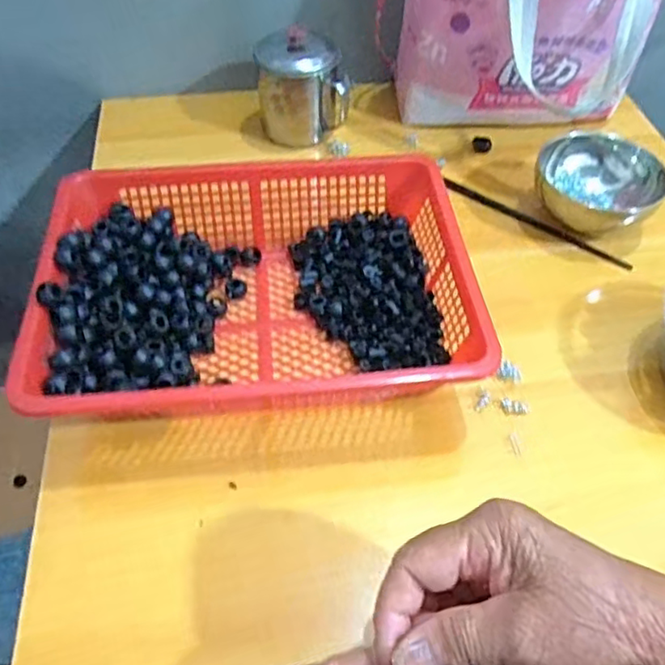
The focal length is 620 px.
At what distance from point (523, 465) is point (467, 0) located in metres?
0.406

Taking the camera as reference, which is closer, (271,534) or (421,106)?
(271,534)

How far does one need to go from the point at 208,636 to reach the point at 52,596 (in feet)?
0.307

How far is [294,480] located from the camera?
1.337 ft

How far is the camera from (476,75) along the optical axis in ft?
1.964

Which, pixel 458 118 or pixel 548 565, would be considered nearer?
pixel 548 565

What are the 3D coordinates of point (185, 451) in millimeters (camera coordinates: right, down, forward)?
(-101, 82, 423)

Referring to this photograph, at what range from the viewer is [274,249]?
536 mm

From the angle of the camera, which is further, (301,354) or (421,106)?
(421,106)

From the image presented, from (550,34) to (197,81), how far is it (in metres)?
0.378

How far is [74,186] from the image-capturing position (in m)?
0.479

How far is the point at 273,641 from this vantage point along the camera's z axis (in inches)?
13.87

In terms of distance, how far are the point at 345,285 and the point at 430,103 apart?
260mm

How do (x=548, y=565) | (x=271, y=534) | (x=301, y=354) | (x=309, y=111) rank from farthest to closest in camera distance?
1. (x=309, y=111)
2. (x=301, y=354)
3. (x=271, y=534)
4. (x=548, y=565)

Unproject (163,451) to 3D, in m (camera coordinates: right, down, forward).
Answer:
(-0.116, 0.081, 0.423)

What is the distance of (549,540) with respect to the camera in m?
0.254

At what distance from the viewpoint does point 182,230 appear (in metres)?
0.519

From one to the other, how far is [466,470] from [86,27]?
1.958 ft

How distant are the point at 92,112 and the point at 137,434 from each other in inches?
17.65

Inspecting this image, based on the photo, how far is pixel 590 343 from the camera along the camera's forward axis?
0.485m

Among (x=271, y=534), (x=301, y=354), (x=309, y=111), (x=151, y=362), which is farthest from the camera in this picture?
(x=309, y=111)

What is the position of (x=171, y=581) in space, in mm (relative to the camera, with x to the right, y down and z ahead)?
(-96, 148, 366)

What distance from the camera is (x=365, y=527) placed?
38.7 centimetres
